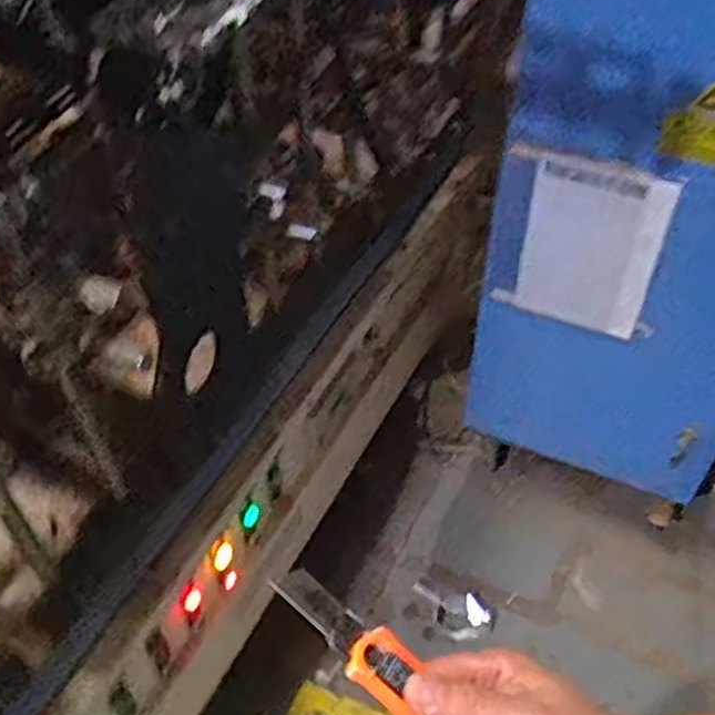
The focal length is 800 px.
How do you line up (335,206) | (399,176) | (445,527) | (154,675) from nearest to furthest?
(154,675)
(335,206)
(399,176)
(445,527)

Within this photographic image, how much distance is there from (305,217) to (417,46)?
37.8cm

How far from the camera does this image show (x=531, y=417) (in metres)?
1.620

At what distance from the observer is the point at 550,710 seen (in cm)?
36.2

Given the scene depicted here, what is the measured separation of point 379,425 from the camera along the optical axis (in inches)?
69.64

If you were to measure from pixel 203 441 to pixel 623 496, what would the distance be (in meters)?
0.967

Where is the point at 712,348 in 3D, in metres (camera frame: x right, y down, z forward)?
(0.612, -0.014, 1.378)

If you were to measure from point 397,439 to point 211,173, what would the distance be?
903 mm

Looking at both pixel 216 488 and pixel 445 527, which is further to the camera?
pixel 445 527

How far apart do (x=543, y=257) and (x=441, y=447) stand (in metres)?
0.694

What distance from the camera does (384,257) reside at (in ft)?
4.691

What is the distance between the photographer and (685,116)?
1099 mm

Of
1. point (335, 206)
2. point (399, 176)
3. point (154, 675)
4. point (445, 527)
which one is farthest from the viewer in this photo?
point (445, 527)

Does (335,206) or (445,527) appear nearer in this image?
(335,206)

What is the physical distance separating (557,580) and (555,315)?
0.602 metres

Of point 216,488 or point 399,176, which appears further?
point 399,176

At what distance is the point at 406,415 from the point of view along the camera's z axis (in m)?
1.912

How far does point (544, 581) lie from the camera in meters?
1.667

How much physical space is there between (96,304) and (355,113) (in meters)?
0.647

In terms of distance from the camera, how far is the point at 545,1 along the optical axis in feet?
3.861

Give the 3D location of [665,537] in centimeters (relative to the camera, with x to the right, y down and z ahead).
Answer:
(67.4, 39.1, 169.3)

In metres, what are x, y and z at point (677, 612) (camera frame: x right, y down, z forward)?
(0.687, 0.544, 1.637)

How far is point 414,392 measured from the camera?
195.8 centimetres
